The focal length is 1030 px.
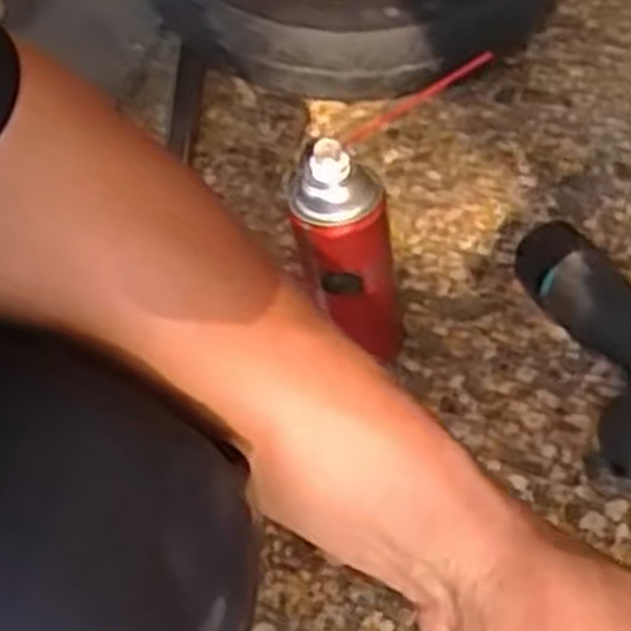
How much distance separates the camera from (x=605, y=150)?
2.639 feet

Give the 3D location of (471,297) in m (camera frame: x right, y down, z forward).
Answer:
(0.113, -0.013, 0.732)

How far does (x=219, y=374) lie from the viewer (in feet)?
1.063

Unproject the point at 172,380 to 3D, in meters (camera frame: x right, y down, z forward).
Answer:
(-0.043, 0.020, 0.324)

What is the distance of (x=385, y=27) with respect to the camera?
2.653 ft

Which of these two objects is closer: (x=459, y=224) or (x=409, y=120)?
(x=459, y=224)

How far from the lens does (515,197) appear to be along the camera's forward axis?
788 mm

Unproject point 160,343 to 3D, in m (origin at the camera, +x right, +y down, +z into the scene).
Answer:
(-0.047, 0.009, 0.320)

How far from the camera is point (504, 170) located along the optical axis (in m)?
0.809

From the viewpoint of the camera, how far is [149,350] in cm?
32.2

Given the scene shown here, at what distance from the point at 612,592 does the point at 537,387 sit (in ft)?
1.252

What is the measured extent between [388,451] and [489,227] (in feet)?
1.550

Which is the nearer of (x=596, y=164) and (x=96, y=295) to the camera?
(x=96, y=295)

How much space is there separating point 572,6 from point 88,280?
2.379 feet

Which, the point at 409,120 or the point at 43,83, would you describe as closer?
the point at 43,83

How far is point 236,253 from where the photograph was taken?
334mm

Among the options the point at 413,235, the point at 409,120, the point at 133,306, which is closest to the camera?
the point at 133,306

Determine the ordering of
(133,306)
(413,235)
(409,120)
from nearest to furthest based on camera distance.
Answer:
(133,306) < (413,235) < (409,120)

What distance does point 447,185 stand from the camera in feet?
2.637

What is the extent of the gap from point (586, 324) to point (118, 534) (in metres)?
0.465

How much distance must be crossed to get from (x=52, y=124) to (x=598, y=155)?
1.867ft

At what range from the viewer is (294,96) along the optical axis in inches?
34.53

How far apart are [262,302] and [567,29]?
67.0 centimetres
